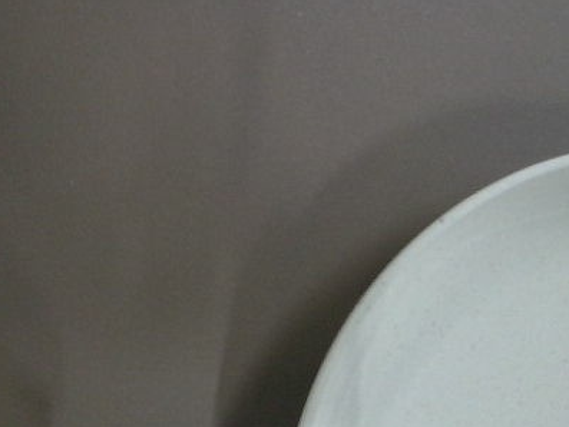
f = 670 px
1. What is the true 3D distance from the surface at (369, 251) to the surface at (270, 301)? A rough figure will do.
Taking depth into account, the surface at (369, 251) and the surface at (270, 301) are 0.03 metres apart.
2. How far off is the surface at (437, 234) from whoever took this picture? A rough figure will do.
The picture puts the surface at (437, 234) at a depth of 0.17 metres.
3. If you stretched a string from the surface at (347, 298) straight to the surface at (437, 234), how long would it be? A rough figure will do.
The segment joining the surface at (347, 298) and the surface at (437, 234) has a length of 0.03 metres.
